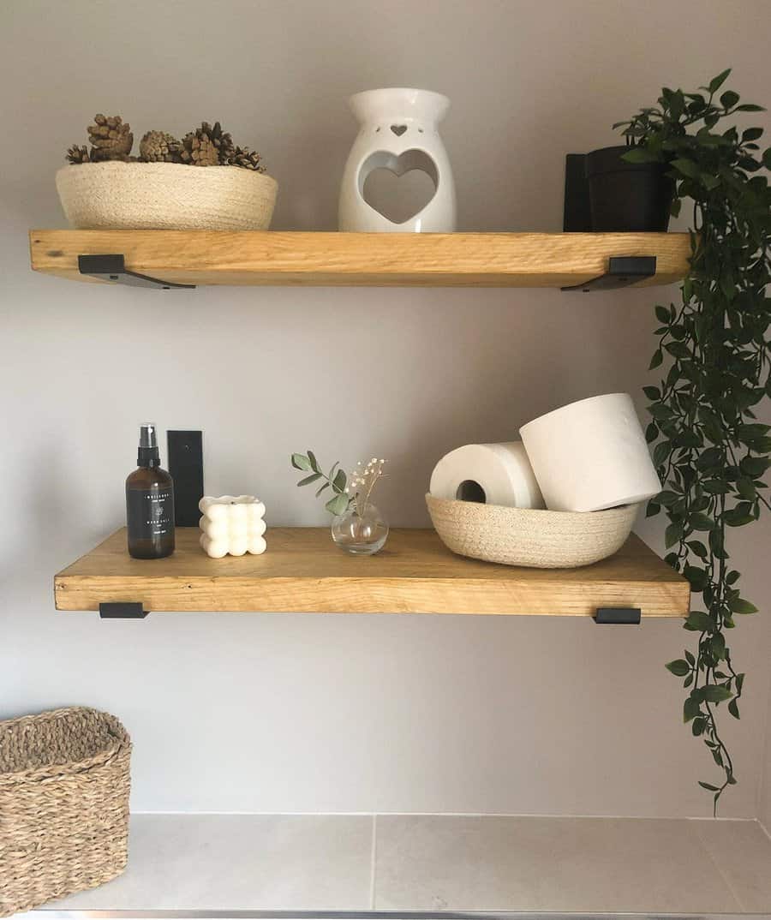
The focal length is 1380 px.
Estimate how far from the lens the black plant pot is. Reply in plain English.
Maybe 1.25 m.

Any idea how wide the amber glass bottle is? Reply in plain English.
Something like 0.04 m.

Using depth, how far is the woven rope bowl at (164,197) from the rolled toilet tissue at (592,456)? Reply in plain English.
0.45 m

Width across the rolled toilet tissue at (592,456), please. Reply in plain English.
About 0.11 m, judging by the image.

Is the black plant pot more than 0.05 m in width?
Yes.

